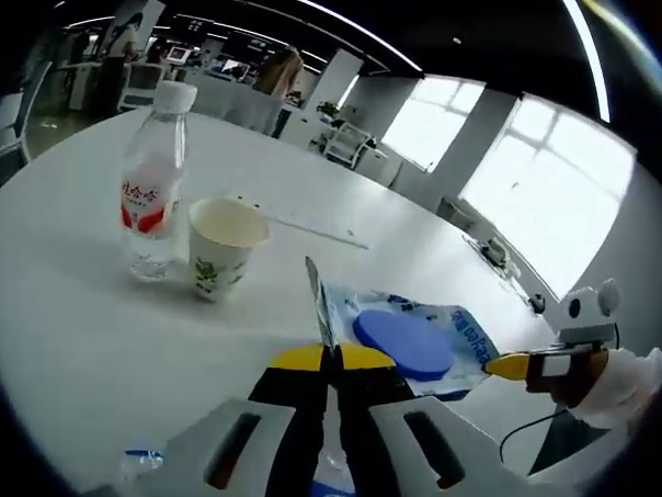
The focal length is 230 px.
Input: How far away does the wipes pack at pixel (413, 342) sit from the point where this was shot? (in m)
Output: 0.168 m
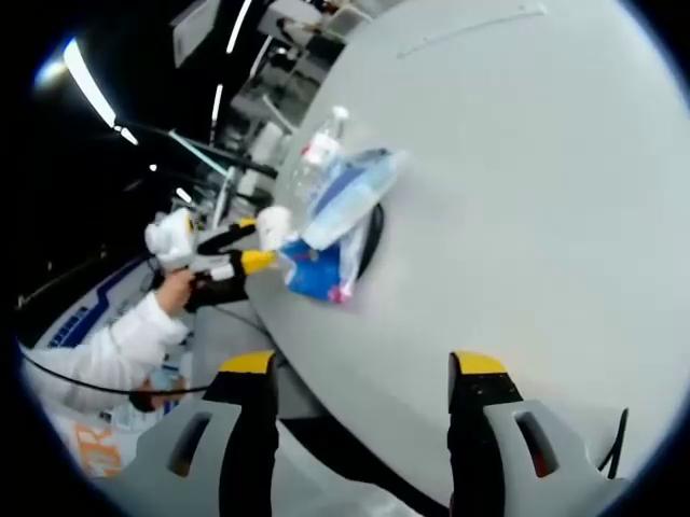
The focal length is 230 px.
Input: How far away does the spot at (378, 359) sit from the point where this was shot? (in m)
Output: 0.191 m
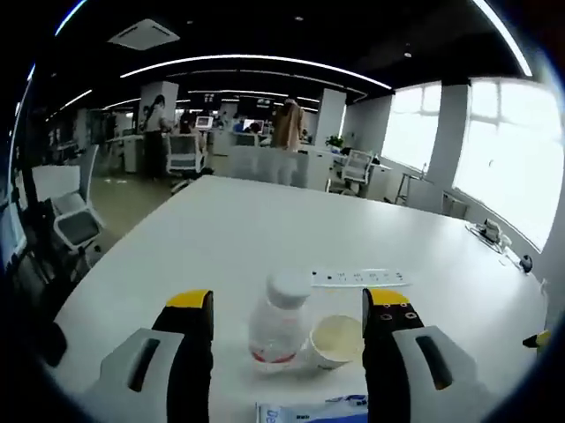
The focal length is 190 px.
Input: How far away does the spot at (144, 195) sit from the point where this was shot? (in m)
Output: 2.116 m
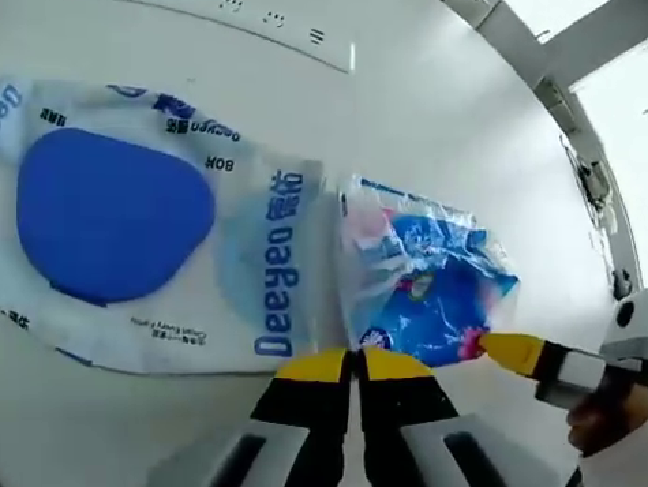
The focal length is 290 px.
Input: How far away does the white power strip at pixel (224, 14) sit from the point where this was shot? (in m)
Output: 0.167 m
